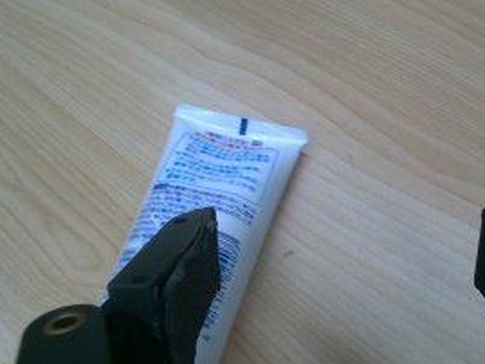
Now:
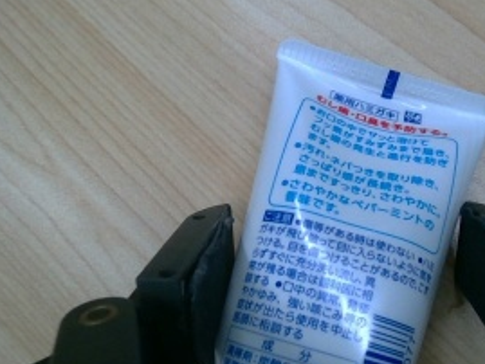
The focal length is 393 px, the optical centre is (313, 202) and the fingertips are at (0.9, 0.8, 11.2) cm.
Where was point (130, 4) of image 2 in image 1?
[85, 92]
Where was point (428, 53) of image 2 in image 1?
[272, 112]
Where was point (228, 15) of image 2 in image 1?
[148, 96]
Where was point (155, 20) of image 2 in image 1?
[101, 100]
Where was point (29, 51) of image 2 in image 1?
[14, 119]
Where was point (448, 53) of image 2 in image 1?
[284, 112]
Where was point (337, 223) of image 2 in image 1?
[194, 187]
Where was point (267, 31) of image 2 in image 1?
[172, 104]
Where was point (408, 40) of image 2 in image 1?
[260, 106]
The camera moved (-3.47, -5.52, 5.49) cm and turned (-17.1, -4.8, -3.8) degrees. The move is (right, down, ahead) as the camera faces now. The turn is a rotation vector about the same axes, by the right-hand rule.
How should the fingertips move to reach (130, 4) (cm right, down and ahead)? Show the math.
In image 1: (85, 92)
Lens distortion: small
With the camera's turn undone = (85, 92) rotated by (17.1, 4.8, 3.8) degrees = (110, -58)
Parallax in y = -58 - 4 = -62 px
Pixels from centre = -58 - 202 = -260 px
Depth = (focal length × move down - pixels from centre × move ahead) / parallax = (393 × (-5.52) - (-260) × 5.49) / (-62) = (-2169.36 - (-1427.4)) / (-62) = -741.96 / (-62) = 12.0 cm
Right of the camera = (x - centre x) × depth / focal length = (130 - 313) × 12.0 / 393 = -5.6 cm
Down from the camera = (y - centre y) × depth / focal length = (4 - 202) × 12.0 / 393 = -6.0 cm
From the fingertips = (right, down, depth) - fingertips = (-5.6, -6.0, 12.0) - (0.9, 0.8, 11.2) = (-6.5, -6.8, 0.8) cm
Is that point where the fingertips would close? no
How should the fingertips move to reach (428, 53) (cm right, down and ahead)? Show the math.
In image 1: (272, 112)
Lens distortion: small
With the camera's turn undone = (272, 112) rotated by (17.1, 4.8, 3.8) degrees = (313, -26)
Parallax in x = 313 - 428 = -115 px
Pixels from centre = 313 - 313 = 0 px
Depth = (focal length × move right - pixels from centre × move ahead) / parallax = (393 × (-3.47) - 0 × 5.49) / (-115) = (-1363.71 - 0) / (-115) = -1363.71 / (-115) = 11.9 cm
Right of the camera = (x - centre x) × depth / focal length = (428 - 313) × 11.9 / 393 = 3.5 cm
Down from the camera = (y - centre y) × depth / focal length = (53 - 202) × 11.9 / 393 = -4.5 cm
From the fingertips = (right, down, depth) - fingertips = (3.5, -4.5, 11.9) - (0.9, 0.8, 11.2) = (2.6, -5.3, 0.7) cm
Is that point where the fingertips would close? no
